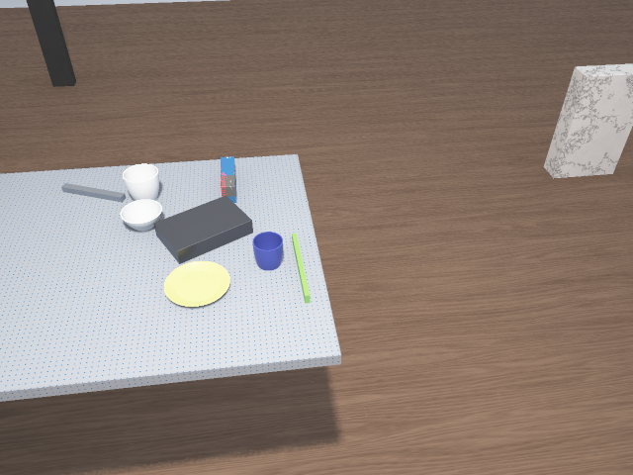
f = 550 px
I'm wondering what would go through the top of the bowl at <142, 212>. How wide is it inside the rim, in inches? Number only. 3.4
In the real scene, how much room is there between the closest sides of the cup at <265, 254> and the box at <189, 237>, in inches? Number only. 3.0
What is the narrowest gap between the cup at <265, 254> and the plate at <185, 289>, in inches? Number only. 2.5
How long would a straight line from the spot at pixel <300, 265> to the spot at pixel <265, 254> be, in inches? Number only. 3.0
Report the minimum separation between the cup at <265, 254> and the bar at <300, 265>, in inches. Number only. 1.1
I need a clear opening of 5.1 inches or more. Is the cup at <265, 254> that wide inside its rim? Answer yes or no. no
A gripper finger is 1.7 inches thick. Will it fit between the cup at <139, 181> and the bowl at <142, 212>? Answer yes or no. no
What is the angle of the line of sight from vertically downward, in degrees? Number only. 51
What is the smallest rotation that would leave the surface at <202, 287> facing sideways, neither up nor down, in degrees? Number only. 90
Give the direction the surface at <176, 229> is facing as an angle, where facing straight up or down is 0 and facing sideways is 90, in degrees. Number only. 0
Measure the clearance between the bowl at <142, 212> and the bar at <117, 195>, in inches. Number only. 3.0
